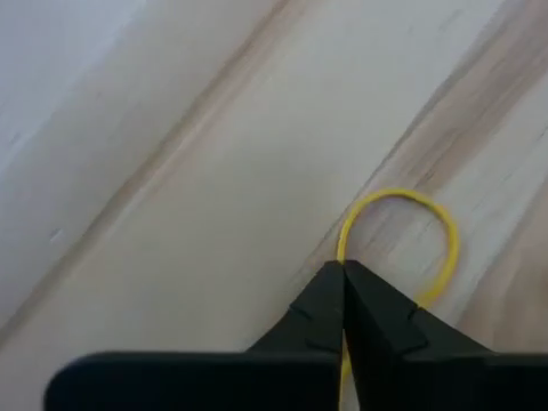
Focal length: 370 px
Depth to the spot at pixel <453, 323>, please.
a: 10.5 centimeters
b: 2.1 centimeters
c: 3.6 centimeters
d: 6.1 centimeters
a
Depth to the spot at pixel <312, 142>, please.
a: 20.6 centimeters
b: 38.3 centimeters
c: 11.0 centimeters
c
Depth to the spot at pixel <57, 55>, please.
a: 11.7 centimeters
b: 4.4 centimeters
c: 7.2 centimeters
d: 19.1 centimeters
a
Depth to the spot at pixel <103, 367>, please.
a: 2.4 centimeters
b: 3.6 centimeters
b
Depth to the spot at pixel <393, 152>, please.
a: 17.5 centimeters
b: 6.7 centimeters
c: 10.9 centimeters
c
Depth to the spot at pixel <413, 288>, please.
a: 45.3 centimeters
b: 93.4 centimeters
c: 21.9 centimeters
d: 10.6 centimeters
d
